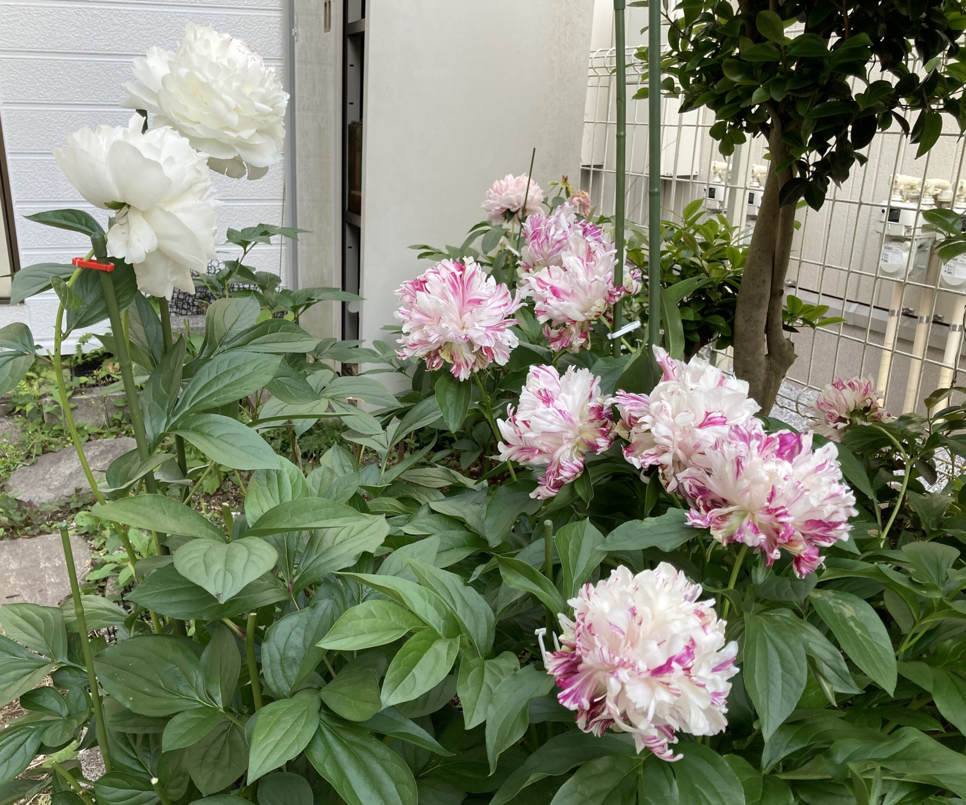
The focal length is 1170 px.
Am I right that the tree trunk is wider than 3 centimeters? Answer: Yes.
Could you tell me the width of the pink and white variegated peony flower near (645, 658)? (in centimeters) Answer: My estimate is 14.6 centimeters.
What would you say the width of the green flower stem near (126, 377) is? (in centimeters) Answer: It's about 0.8 centimeters across.
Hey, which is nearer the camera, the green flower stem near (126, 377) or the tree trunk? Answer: It's the green flower stem.
